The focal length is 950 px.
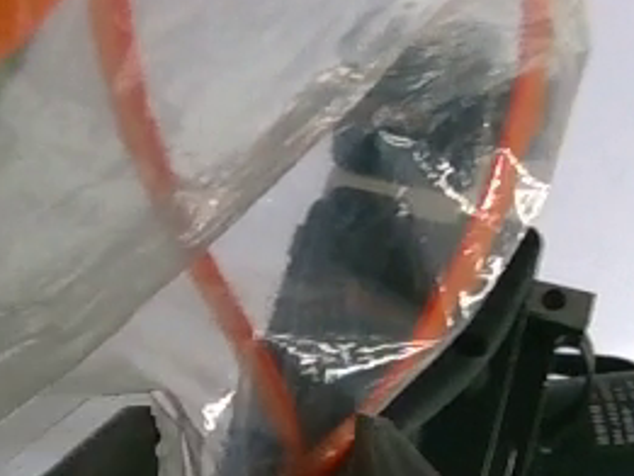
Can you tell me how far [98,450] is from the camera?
11.9 cm

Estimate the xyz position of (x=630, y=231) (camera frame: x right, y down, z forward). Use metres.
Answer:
(0.284, -0.004, 0.873)

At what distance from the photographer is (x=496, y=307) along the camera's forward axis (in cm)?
21.4

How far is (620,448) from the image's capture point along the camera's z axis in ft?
0.949

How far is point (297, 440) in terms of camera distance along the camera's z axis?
0.151m

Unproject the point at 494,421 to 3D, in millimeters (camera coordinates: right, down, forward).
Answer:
(41, 43, 221)

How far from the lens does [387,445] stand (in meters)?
0.124

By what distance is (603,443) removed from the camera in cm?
28.9

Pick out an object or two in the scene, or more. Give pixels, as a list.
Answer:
- zipper [156, 190]

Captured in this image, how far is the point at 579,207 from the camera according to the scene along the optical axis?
2.827ft

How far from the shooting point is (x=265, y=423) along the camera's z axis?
0.492 ft
